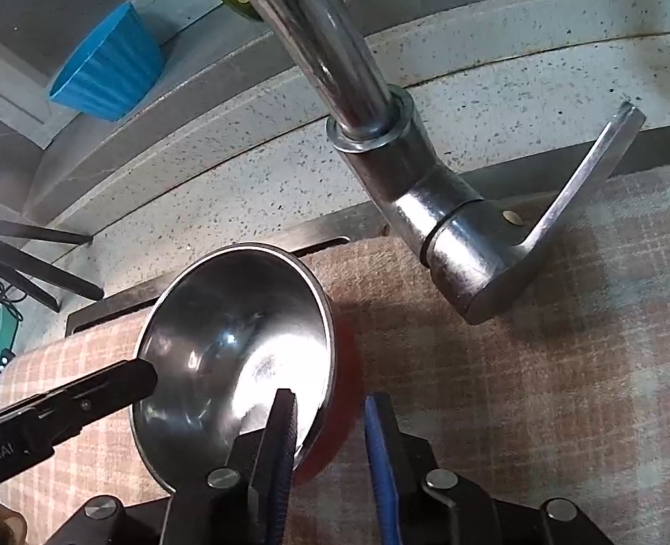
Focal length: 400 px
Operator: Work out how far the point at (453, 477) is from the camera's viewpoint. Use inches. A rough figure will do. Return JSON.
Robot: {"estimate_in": 3}
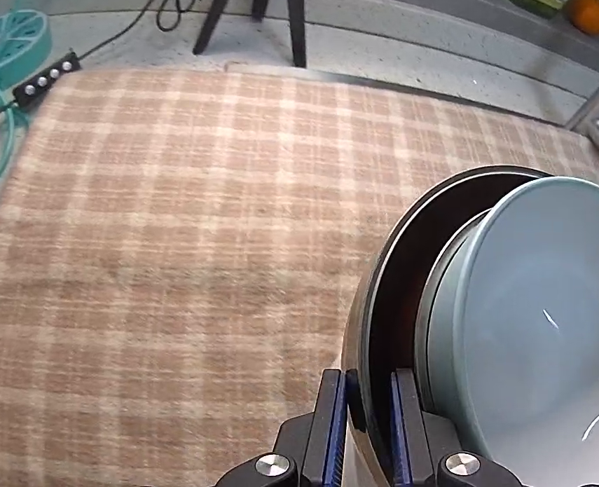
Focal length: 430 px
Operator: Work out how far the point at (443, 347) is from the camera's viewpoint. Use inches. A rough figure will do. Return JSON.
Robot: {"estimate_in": 4}
